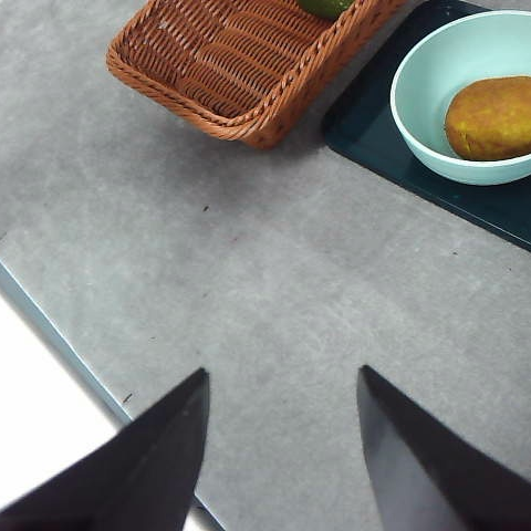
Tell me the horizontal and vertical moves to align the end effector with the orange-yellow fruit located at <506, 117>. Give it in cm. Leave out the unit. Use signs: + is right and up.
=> [+13.5, +4.5]
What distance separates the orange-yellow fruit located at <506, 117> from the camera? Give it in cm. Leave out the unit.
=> 30.3
